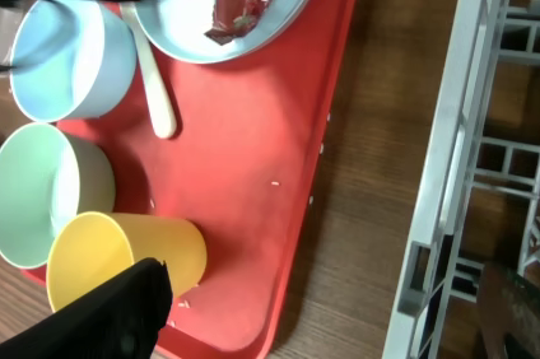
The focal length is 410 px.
the move, not forward, that aims the claw at the plate located at [175, 14] (centimeters)? Format: JSON Positive means left and down. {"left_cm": 12.7, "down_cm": -1.3}
Tell me the sideways offset of the white spoon located at [161, 110] relative to the end effector. Answer in centimeters. Format: JSON Count left as positive. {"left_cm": 13.2}
How far in the gripper's pointing direction does the red tray located at [223, 176] lie beyond the fingertips (centimeters)? Format: JSON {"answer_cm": 20.4}
What forward distance along the gripper's axis separates the fingertips from the white spoon located at [161, 110] (centimeters)? Format: JSON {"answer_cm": 24.3}
